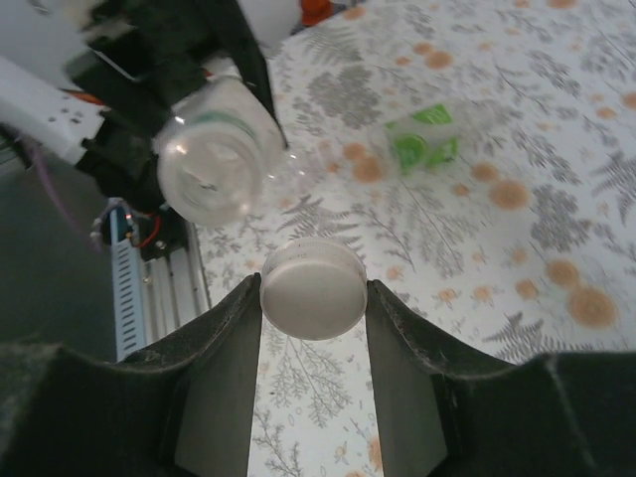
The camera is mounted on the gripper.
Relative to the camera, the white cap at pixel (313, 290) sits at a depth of 13cm.
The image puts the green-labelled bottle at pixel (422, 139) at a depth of 45cm.
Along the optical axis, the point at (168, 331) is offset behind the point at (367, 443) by 12cm.
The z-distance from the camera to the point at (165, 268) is 54cm.
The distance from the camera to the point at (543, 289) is 39cm.
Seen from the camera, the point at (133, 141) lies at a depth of 50cm.
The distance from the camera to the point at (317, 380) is 41cm.
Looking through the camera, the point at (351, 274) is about 13cm away.
